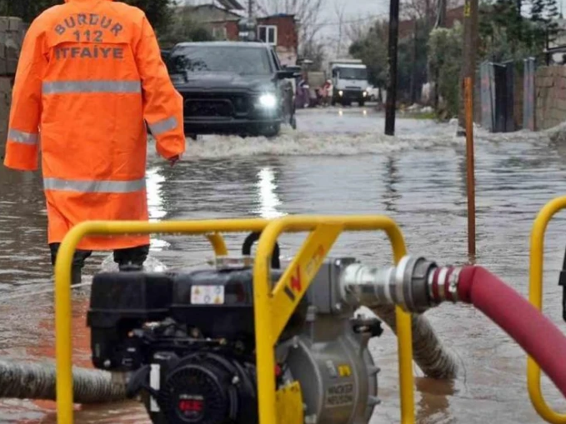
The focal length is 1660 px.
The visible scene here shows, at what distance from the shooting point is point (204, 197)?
16736mm

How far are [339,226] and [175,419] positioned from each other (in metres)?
0.73

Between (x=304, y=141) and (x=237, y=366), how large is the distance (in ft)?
76.4

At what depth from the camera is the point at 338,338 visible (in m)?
4.97

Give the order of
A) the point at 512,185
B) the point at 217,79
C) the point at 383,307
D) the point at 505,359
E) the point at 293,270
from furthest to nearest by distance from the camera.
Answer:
the point at 217,79, the point at 512,185, the point at 505,359, the point at 383,307, the point at 293,270

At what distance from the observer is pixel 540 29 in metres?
57.5

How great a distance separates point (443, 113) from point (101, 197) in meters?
42.4

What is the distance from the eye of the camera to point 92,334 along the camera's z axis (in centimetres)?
489

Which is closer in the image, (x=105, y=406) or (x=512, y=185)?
(x=105, y=406)

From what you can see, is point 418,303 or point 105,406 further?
point 105,406

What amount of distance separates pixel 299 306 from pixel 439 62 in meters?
50.8

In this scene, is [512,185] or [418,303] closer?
[418,303]

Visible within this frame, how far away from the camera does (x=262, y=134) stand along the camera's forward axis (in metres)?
26.3

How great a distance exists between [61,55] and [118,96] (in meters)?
0.32

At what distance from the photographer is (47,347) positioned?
7.62 meters

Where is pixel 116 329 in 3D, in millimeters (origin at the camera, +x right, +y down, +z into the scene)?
(-492, 347, 4888)

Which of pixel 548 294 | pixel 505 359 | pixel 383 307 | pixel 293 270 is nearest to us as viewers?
pixel 293 270

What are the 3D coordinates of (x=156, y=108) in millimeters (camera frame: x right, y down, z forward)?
(-577, -470, 7547)

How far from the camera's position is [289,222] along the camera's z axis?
15.1 ft

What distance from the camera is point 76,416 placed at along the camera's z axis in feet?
20.4

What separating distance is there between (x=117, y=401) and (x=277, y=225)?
2.16 meters

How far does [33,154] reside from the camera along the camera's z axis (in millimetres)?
7716

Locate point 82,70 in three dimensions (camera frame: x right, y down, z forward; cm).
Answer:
(-91, -64, 748)
